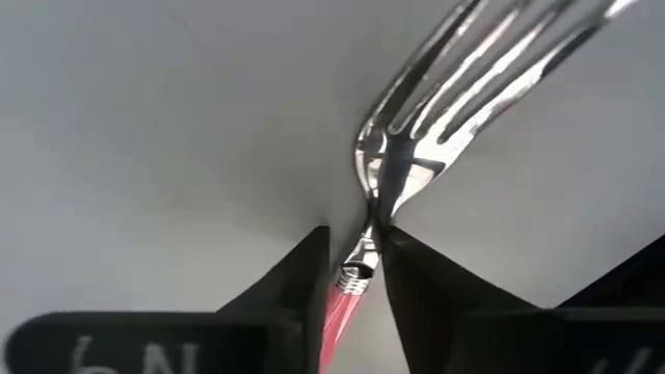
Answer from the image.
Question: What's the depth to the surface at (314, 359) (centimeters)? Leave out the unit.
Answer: 7.1

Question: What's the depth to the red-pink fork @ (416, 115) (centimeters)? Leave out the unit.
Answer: 7.9

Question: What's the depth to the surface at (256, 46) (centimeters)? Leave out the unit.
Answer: 6.6

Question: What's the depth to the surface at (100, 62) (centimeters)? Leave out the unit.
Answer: 7.2

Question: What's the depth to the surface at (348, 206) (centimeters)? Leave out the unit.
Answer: 9.3

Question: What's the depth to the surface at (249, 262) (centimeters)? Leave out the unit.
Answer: 11.2

